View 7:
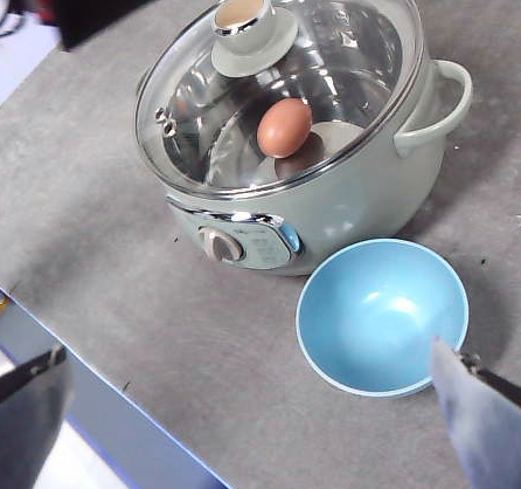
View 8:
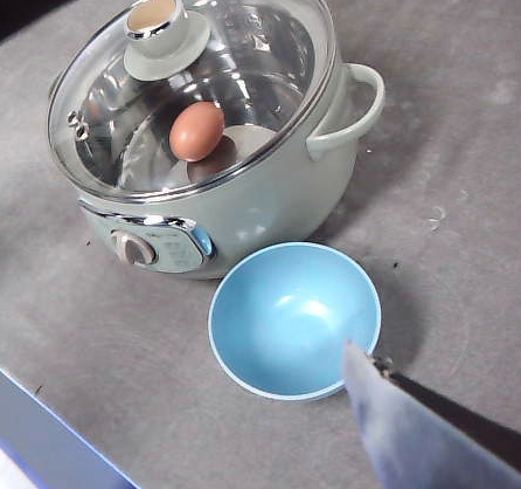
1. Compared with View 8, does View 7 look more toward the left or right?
left
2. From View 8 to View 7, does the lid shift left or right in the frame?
right
